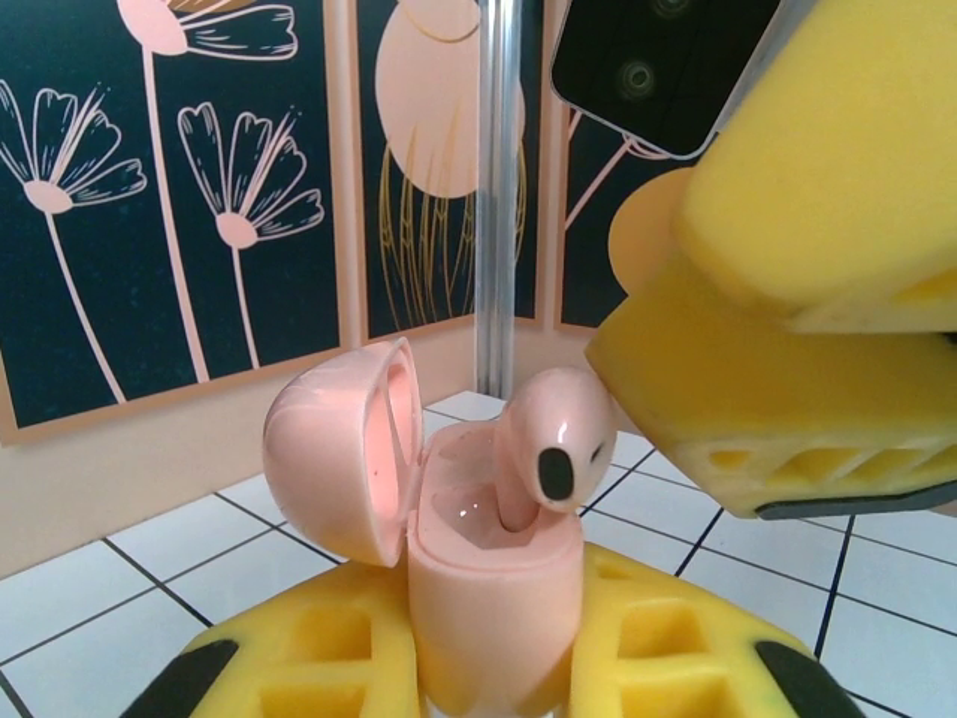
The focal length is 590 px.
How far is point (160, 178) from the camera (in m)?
0.48
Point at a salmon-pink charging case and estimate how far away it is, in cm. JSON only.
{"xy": [356, 482], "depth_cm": 7.1}
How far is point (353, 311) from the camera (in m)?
0.68
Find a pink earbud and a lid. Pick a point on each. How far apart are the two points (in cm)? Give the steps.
Pink earbud: at (557, 434), depth ~ 6.7 cm
Lid: at (344, 427), depth ~ 7.2 cm
Offset in the image plane ~ 2.5 cm
Depth offset = 7.2 - 6.7 = 0.5 cm
Distance = sqrt(offset in the image plane**2 + depth offset**2) = sqrt(2.5**2 + 0.5**2) = 2.5 cm
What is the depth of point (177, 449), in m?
0.53
